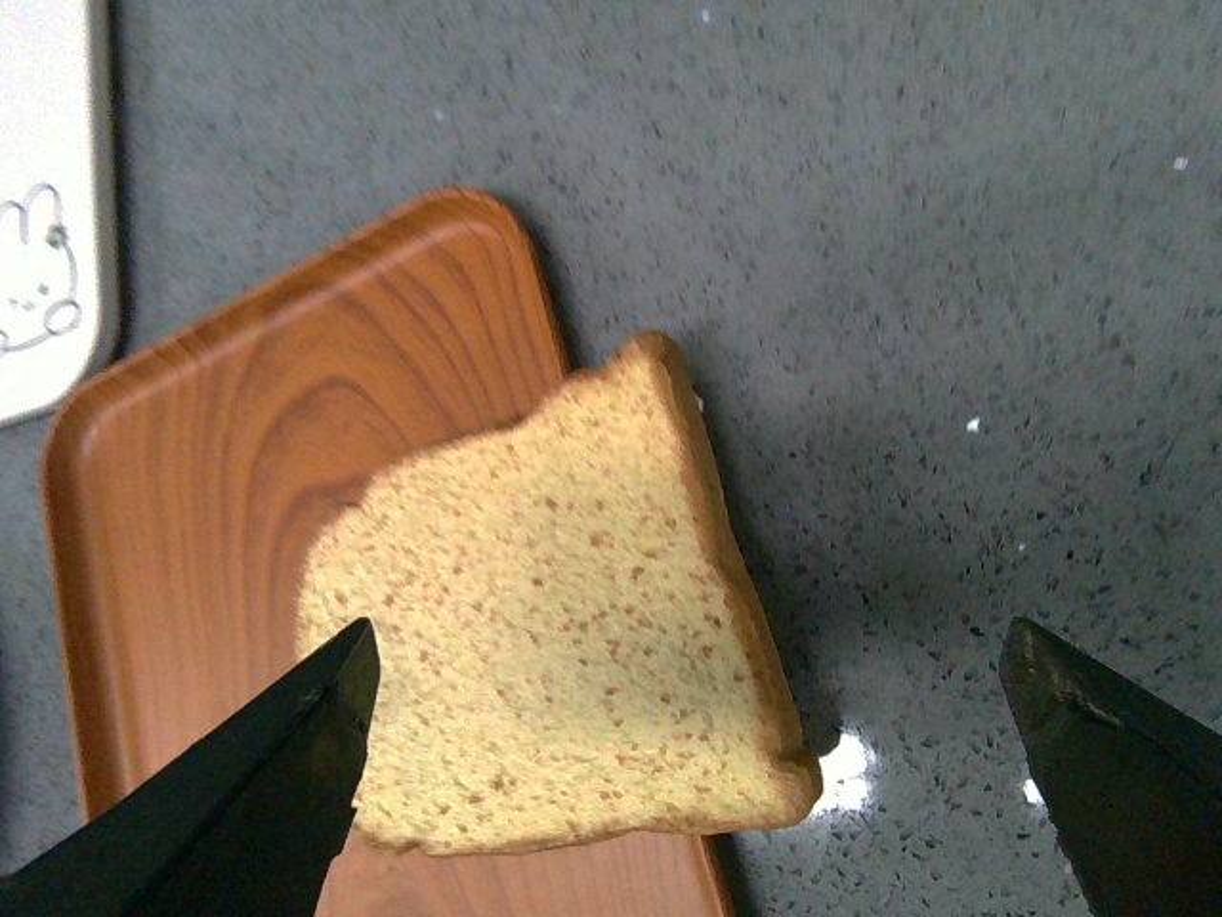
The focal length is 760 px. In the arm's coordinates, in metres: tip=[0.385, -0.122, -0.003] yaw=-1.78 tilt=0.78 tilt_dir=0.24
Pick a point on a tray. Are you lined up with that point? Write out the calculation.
Tray: at (212, 497)
Spot straight below the gripper: (781, 620)
Error right in the picture ≈ -0.203 m
Error up in the picture ≈ 0.037 m
Picture right, in the arm's axes = (cos(yaw), sin(yaw)) = (cos(-1.78), sin(-1.78)) = (-0.208, -0.978)
Picture up, in the arm's axes = (-sin(yaw), cos(yaw)) = (0.978, -0.208)
Move = error right × picture right + error up × picture up = -0.203 × (-0.208, -0.978) + 0.037 × (0.978, -0.208) = (0.078, 0.191) m
New position = tip + move = (0.385, -0.122) + (0.078, 0.191) = (0.463, 0.069) m
Distance to move = √(0.078² + 0.191²) = 0.206 m
Lined up (within 0.02 m)? 0.206 ≥ 0.02, so no
